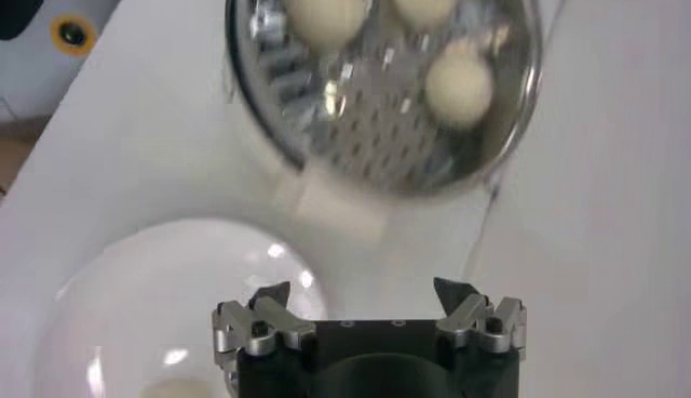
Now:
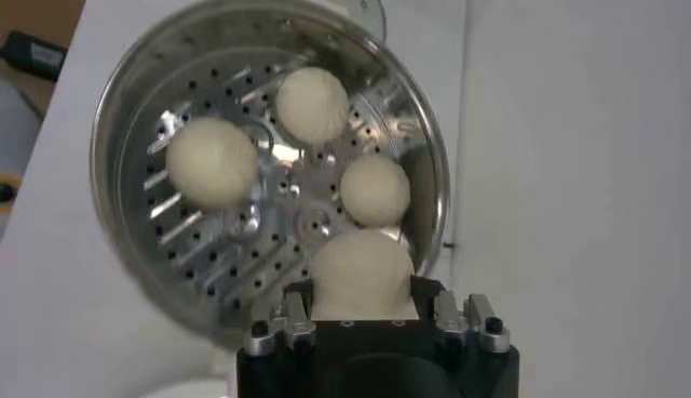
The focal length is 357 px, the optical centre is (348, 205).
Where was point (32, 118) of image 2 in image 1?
out of view
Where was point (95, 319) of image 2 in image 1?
[163, 140]
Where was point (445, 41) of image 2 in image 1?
out of view
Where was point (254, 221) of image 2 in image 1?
[347, 73]
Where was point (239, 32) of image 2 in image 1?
out of view
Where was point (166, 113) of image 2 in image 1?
out of view
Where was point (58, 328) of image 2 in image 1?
[131, 136]
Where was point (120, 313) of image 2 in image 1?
[186, 142]
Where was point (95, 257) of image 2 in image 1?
[176, 84]
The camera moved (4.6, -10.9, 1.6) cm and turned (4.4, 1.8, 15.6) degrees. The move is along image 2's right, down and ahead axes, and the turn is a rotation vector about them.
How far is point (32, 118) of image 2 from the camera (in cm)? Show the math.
Match in image 1: out of view, so can't triangulate
Depth: about 82.5 cm
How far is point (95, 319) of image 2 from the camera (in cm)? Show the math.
Match in image 1: (163, 140)
Lens distortion: small
Without the rotation = (163, 140) rotated by (-4.4, -1.8, -15.6) degrees = (143, 221)
Disparity in y = 221 - 319 = -98 px
Pixels from centre = 221 - 205 = 16 px
Depth = (focal length * move down - pixels from centre * move ahead) / disparity = (357 * (-10.9) - 16 * 1.6) / (-98) = (-3891.3 - 25.6) / (-98) = -3916.9 / (-98) = 40.0 cm
